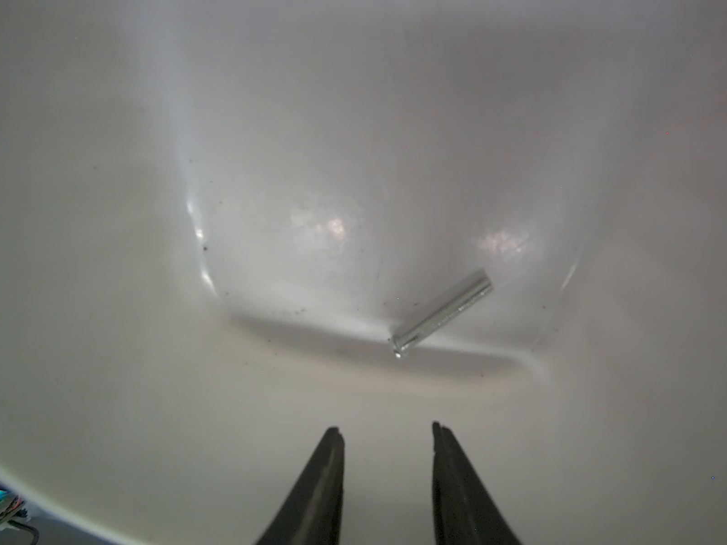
Query: Estimate the distance that separates the surface at <121, 134> and the surface at <510, 204>. Measure in m. No need to be exact.
Result: 0.12m
Query: Is it the case that the surface at <121, 134> lies farther from the camera than the surface at <509, 75>?
Result: Yes
Query: Can you tell how far the surface at <283, 216> is from the camera? Measure in m. No need to be exact.
Result: 0.11m
Query: Between the surface at <509, 75> and the surface at <283, 216>, what's the distance? Measure in m. No need to be exact.
Result: 0.08m
Query: Tell me the depth offset from the surface at <306, 509> to the surface at <510, 204>. Measure in m. No need to be exact.
Result: 0.02m
Query: Distance, the surface at <311, 196> to the surface at <502, 117>? Measure in m. No need to be exact.
Result: 0.06m
